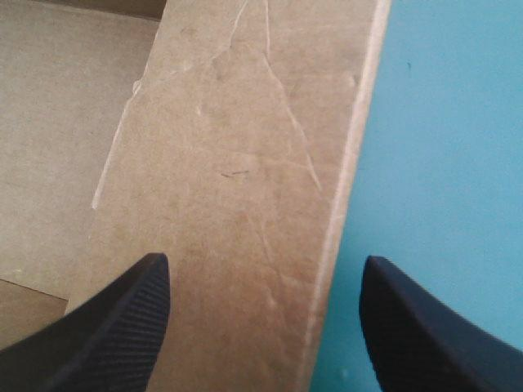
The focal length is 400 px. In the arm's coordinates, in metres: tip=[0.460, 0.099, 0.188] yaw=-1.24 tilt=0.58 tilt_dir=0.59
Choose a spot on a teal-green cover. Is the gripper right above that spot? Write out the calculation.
Teal-green cover: at (441, 163)
Going straight down, the gripper lands at: (291, 272)
Gap right in the picture ≈ 0.082 m
Gap up in the picture ≈ 0.060 m
Picture right, in the arm's axes = (cos(yaw), sin(yaw)) = (cos(-1.24), sin(-1.24)) = (0.325, -0.946)
Picture up, in the arm's axes = (-sin(yaw), cos(yaw)) = (0.946, 0.325)
Move = gap right × picture right + gap up × picture up = 0.082 × (0.325, -0.946) + 0.060 × (0.946, 0.325) = (0.083, -0.058) m
New position = tip + move = (0.460, 0.099) + (0.083, -0.058) = (0.543, 0.041) m
Length of the move = √(0.083² + (-0.058)²) = 0.101 m
Lined up (within 0.02 m)? 0.101 ≥ 0.02, so no
